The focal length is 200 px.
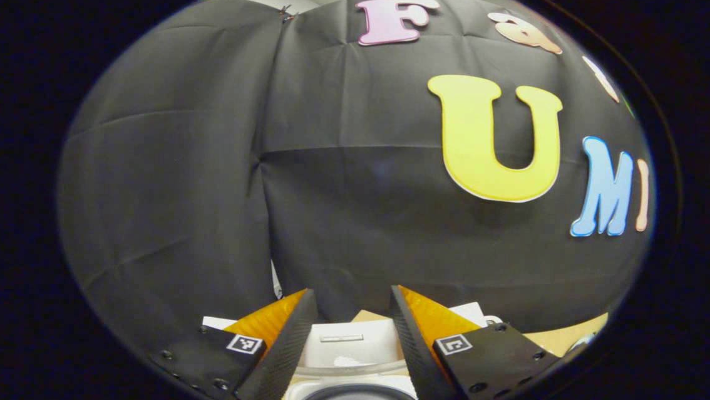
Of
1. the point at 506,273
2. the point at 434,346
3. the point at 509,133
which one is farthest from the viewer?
the point at 506,273

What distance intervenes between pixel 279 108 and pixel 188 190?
42.3 centimetres

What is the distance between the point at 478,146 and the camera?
0.366 m

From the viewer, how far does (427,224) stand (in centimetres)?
46.0

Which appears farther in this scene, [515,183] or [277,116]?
[277,116]

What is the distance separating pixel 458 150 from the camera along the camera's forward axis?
390mm

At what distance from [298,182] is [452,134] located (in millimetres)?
450

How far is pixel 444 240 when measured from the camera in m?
0.449

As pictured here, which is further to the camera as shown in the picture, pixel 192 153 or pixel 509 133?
pixel 192 153

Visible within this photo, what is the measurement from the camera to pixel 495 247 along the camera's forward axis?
39.4cm

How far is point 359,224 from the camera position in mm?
533

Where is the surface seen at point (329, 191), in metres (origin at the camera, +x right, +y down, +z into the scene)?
(-0.073, -0.027, 0.554)

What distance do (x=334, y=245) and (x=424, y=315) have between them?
493 millimetres

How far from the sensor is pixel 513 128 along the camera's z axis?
1.053ft

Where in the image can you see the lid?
[348,347]

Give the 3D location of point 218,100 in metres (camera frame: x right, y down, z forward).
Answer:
(-0.426, -0.356, 0.438)

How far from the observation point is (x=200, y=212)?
0.446m

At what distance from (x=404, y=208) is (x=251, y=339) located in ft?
1.488
